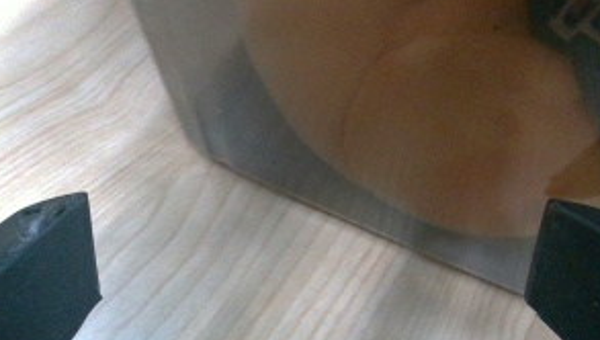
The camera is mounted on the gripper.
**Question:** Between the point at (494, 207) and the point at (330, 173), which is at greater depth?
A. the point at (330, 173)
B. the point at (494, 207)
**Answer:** A. the point at (330, 173)

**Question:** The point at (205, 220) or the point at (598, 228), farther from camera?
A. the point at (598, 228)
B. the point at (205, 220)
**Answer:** B. the point at (205, 220)

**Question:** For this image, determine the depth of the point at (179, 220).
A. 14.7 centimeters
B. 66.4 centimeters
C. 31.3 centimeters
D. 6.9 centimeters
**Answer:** A. 14.7 centimeters

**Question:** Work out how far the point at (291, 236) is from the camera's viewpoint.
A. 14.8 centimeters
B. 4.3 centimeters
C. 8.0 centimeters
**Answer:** A. 14.8 centimeters

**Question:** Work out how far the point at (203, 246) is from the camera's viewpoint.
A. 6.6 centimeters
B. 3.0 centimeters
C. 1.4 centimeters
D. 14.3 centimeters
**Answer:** D. 14.3 centimeters

